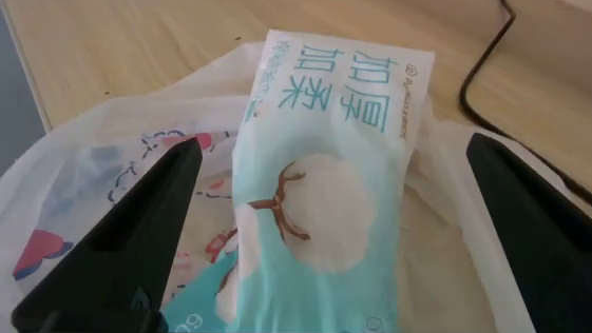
Input: I want to know how far the point at x=113, y=312 is from the camera. Report lengths in millimetres. Digits only.
Output: 65
Input: please estimate depth for the point at x=38, y=87
Report lengths in millimetres. Digits only.
Output: 326
Input: Okay, the point at x=247, y=282 versus the point at x=173, y=195: which one's closer to the camera?
Output: point at x=173, y=195
Input: For this photo, is the point at x=223, y=149 or the point at x=145, y=296 closer to the camera?
Output: point at x=145, y=296
Input: depth of the point at x=576, y=252
Report lengths in millimetres. Digits only.
Output: 72
Input: Judging from the image, how far is the point at x=223, y=149 from the point at x=173, y=195? Report lengths in millimetres. Digits only.
Output: 144
Input: Measure the straight-line distance from the point at x=576, y=252 to the point at x=38, y=87. Report lengths in millimetres. Digits only.
Output: 399
